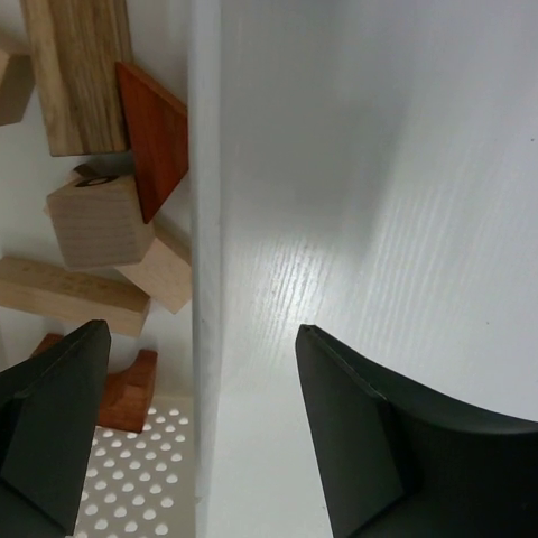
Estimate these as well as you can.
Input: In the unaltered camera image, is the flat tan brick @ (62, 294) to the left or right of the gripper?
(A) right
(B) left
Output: (B) left
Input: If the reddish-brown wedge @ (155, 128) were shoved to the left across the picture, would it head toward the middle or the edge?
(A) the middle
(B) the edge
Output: (B) the edge
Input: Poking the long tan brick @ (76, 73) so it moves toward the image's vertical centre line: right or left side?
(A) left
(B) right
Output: (A) left
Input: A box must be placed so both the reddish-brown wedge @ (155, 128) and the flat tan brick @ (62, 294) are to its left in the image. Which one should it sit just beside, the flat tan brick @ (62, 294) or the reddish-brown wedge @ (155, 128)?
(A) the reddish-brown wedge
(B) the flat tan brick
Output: (A) the reddish-brown wedge
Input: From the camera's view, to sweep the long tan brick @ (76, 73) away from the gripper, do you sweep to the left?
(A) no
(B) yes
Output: (B) yes
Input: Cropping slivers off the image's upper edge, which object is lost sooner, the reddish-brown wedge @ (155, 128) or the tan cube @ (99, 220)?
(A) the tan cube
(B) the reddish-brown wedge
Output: (B) the reddish-brown wedge
